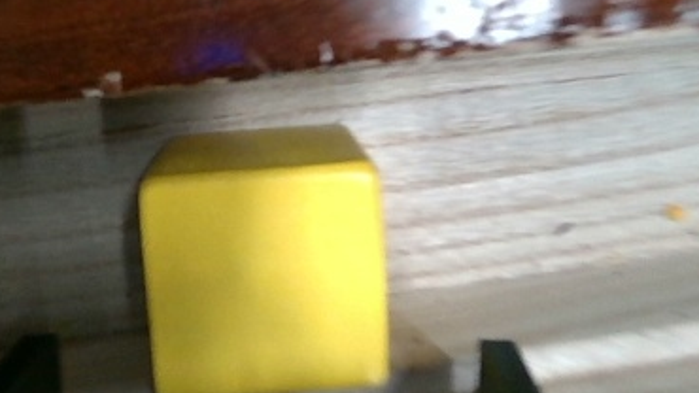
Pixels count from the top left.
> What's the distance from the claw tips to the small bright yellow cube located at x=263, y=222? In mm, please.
37mm.
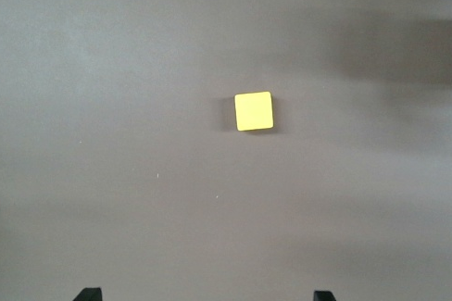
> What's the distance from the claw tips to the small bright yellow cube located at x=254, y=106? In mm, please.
360mm.
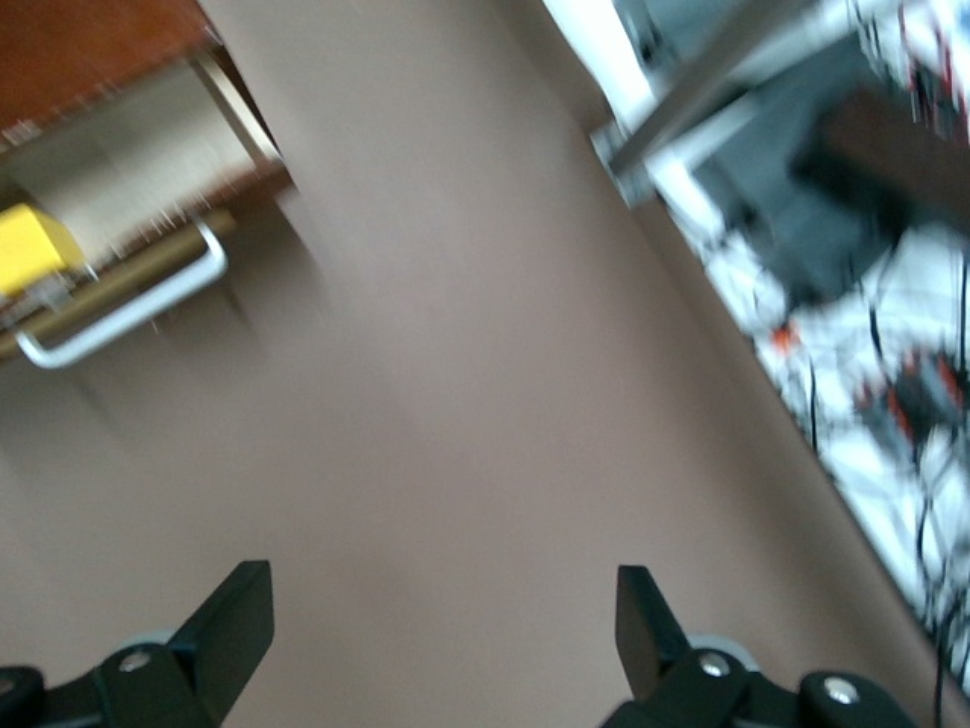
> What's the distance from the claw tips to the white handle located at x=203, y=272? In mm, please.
395mm.
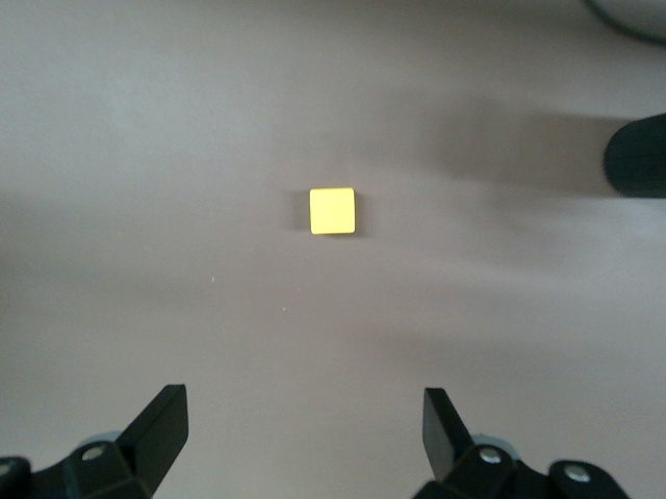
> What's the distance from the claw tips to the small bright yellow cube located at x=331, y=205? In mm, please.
307mm.
